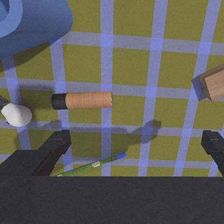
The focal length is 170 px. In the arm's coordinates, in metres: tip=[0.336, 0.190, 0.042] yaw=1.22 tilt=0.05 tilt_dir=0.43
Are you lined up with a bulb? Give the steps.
Bulb: pixel (12, 111)
Spot straight below the gripper: (134, 105)
Error right in the image ≈ -0.132 m
Error up in the image ≈ 0.003 m
Image right, in the arm's axes = (cos(yaw), sin(yaw)) = (cos(1.22), sin(1.22)) = (0.344, 0.939)
Image up, in the arm's axes = (-sin(yaw), cos(yaw)) = (-0.939, 0.344)
Move = error right × image right + error up × image up = -0.132 × (0.344, 0.939) + 0.003 × (-0.939, 0.344) = (-0.048, -0.123) m
New position = tip + move = (0.336, 0.190) + (-0.048, -0.123) = (0.288, 0.067) m
Length of the move = √((-0.048)² + (-0.123)²) = 0.132 m
Lined up (within 0.02 m)? 0.132 ≥ 0.02, so no
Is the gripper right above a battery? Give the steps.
Battery: pixel (82, 100)
Spot straight below the gripper: (134, 105)
Error right in the image ≈ -0.056 m
Error up in the image ≈ 0.014 m
Image right, in the arm's axes = (cos(yaw), sin(yaw)) = (cos(1.22), sin(1.22)) = (0.344, 0.939)
Image up, in the arm's axes = (-sin(yaw), cos(yaw)) = (-0.939, 0.344)
Move = error right × image right + error up × image up = -0.056 × (0.344, 0.939) + 0.014 × (-0.939, 0.344) = (-0.032, -0.048) m
New position = tip + move = (0.336, 0.190) + (-0.032, -0.048) = (0.304, 0.142) m
Length of the move = √((-0.032)² + (-0.048)²) = 0.058 m
Lined up (within 0.02 m)? 0.058 ≥ 0.02, so no
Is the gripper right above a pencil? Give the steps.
Pencil: pixel (95, 164)
Spot straight below the gripper: (134, 105)
Error right in the image ≈ -0.053 m
Error up in the image ≈ -0.083 m
Image right, in the arm's axes = (cos(yaw), sin(yaw)) = (cos(1.22), sin(1.22)) = (0.344, 0.939)
Image up, in the arm's axes = (-sin(yaw), cos(yaw)) = (-0.939, 0.344)
Move = error right × image right + error up × image up = -0.053 × (0.344, 0.939) + (-0.083) × (-0.939, 0.344) = (0.060, -0.078) m
New position = tip + move = (0.336, 0.190) + (0.060, -0.078) = (0.396, 0.112) m
Length of the move = √(0.060² + (-0.078)²) = 0.098 m
Lined up (within 0.02 m)? 0.098 ≥ 0.02, so no
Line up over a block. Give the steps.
Block: pixel (219, 81)
Spot straight below the gripper: (134, 105)
Error right in the image ≈ 0.090 m
Error up in the image ≈ 0.034 m
Image right, in the arm's axes = (cos(yaw), sin(yaw)) = (cos(1.22), sin(1.22)) = (0.344, 0.939)
Image up, in the arm's axes = (-sin(yaw), cos(yaw)) = (-0.939, 0.344)
Move = error right × image right + error up × image up = 0.090 × (0.344, 0.939) + 0.034 × (-0.939, 0.344) = (-0.001, 0.096) m
New position = tip + move = (0.336, 0.190) + (-0.001, 0.096) = (0.335, 0.286) m
Length of the move = √((-0.001)² + 0.096²) = 0.096 m
Lined up already (within 0.02 m)? 0.096 ≥ 0.02, so no
